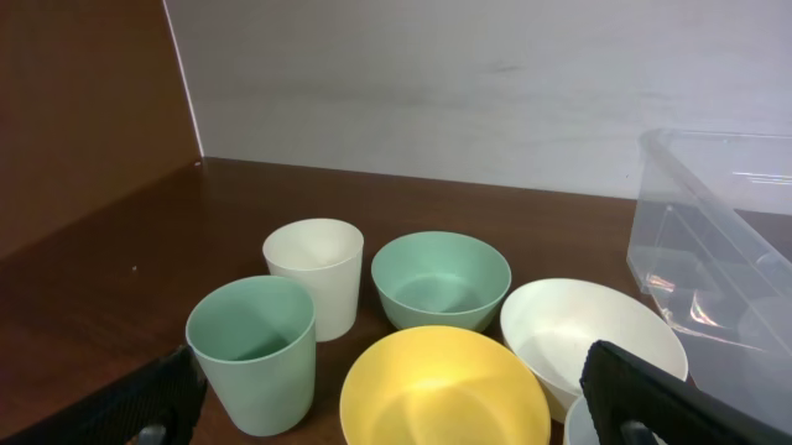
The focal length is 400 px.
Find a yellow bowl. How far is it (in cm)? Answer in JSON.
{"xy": [438, 389], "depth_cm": 28.7}
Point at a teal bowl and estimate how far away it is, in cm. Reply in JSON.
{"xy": [441, 273], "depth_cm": 40.9}
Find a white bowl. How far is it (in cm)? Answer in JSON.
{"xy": [562, 313], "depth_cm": 34.1}
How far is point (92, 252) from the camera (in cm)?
45.9
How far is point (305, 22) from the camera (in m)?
0.583
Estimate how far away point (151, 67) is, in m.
0.615
